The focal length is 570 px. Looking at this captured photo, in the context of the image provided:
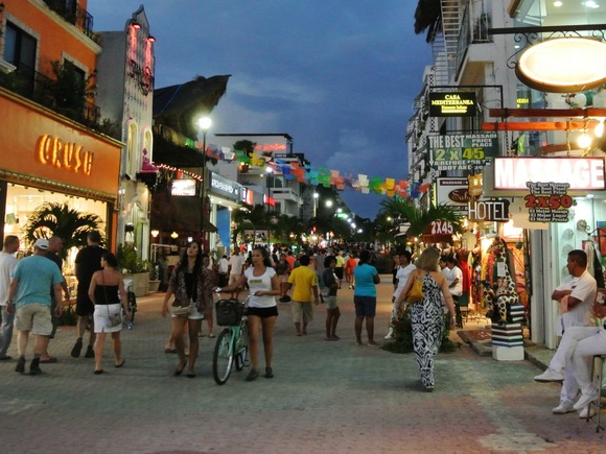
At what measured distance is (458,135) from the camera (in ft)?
50.3

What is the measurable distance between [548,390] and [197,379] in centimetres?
452

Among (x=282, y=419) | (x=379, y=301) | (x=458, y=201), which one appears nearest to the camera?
(x=282, y=419)

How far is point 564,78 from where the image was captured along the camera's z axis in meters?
6.66

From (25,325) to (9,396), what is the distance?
5.35 ft

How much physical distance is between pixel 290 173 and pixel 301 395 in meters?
30.9

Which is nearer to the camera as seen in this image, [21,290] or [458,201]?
[21,290]

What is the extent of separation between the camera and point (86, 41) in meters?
20.4

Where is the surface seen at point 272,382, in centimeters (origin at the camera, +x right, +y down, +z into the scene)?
(-39, 203, 747)

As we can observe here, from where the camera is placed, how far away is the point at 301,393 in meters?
6.81

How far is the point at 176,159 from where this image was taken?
28.2 m

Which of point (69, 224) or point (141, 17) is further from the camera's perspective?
point (141, 17)

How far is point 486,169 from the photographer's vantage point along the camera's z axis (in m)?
7.99

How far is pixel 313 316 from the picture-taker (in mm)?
15657

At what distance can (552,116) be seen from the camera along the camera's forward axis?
723cm

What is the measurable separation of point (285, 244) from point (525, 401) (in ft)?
154

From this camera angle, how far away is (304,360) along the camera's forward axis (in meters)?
9.14

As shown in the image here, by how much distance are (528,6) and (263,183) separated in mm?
57762

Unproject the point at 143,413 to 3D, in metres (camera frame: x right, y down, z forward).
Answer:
(-1.62, 1.92, 5.98)

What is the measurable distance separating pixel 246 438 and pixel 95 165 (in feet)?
53.3

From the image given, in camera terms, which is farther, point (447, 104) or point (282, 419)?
point (447, 104)

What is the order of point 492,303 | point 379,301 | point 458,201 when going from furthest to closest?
point 379,301 → point 458,201 → point 492,303

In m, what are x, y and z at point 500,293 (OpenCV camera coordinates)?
(3.29, 1.11, 9.20)
